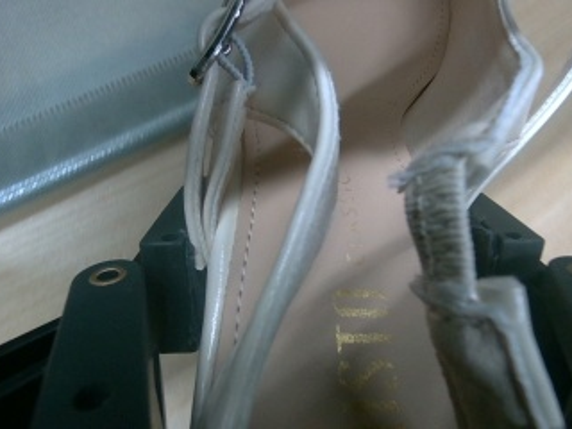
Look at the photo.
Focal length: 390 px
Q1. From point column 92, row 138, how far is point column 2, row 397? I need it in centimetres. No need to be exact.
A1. 11

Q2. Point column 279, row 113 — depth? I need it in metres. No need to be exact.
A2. 0.10

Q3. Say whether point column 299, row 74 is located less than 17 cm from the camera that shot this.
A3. yes

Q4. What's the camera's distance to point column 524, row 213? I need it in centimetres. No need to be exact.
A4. 18

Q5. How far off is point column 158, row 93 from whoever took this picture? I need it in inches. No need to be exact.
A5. 6

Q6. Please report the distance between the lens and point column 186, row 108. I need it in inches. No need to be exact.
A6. 6

